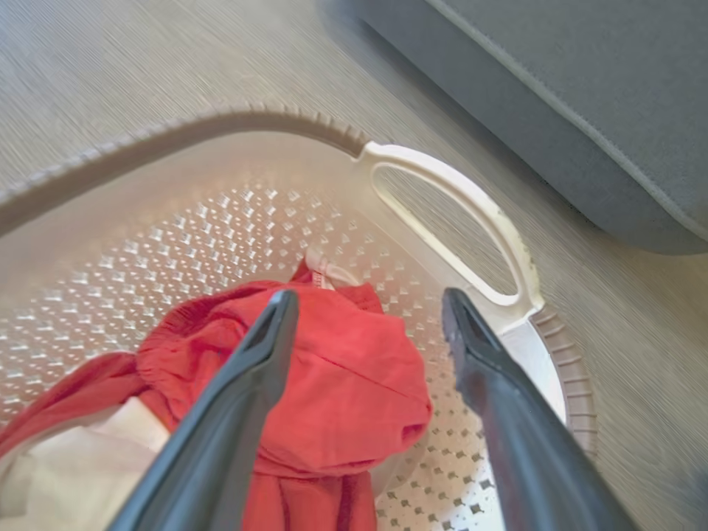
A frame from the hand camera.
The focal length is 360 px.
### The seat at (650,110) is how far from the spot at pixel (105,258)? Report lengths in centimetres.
Roughly 36.5 cm in a straight line.

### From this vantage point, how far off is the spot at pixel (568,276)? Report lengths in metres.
The depth is 0.412 m.

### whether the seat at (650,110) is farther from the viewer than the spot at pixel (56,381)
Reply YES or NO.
YES

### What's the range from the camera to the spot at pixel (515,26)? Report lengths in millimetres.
Maybe 271 mm.

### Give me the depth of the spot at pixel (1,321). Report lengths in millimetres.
I'd say 149 mm.

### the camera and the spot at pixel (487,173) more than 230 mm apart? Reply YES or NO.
YES

